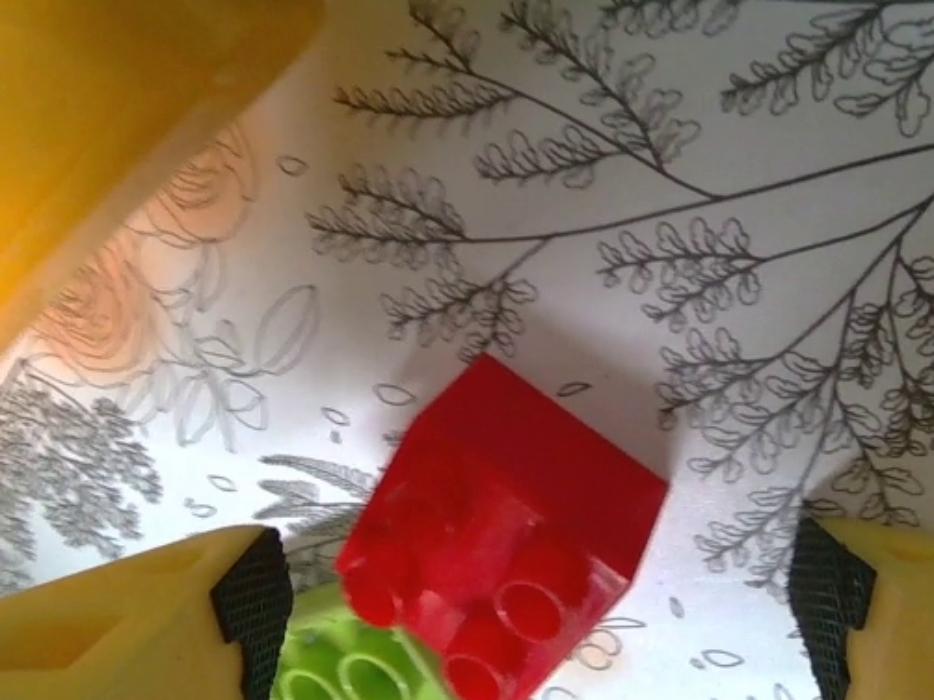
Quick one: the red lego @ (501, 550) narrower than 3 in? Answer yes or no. Yes
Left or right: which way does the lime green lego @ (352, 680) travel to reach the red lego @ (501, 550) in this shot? Right
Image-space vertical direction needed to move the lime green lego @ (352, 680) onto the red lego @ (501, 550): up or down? Up
